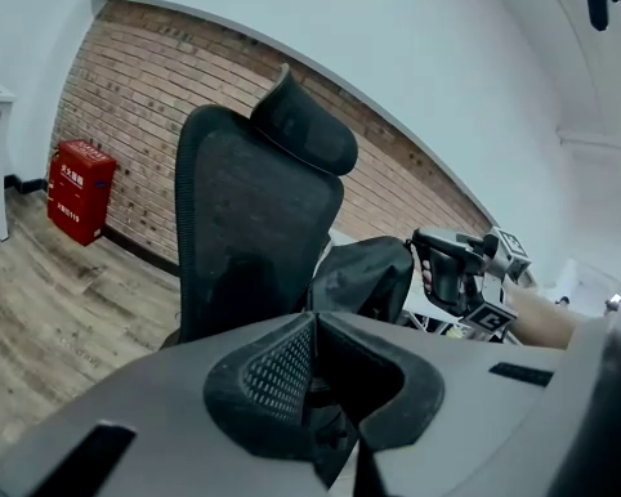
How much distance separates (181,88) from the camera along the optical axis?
0.655 meters

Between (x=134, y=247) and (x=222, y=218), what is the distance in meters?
1.140

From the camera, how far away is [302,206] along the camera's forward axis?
50.0 cm

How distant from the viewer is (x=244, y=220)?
37.8cm

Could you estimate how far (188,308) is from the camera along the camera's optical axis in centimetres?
32.2

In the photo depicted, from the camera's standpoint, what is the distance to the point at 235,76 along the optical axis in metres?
0.680

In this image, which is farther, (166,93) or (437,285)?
(166,93)

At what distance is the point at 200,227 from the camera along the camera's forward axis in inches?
12.10

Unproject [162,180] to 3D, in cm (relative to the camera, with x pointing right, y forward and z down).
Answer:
(-80.0, 85.6, -33.9)

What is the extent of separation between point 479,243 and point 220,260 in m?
0.451

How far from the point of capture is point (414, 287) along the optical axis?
0.853 m

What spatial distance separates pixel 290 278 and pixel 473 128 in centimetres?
133.7

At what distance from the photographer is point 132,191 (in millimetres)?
846

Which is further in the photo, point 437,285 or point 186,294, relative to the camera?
point 186,294

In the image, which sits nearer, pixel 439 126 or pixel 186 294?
pixel 186 294

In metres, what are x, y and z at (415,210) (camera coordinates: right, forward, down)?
(0.684, 1.151, -0.233)

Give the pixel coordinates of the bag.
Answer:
(366,277)

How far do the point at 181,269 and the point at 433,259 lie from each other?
15.91 inches
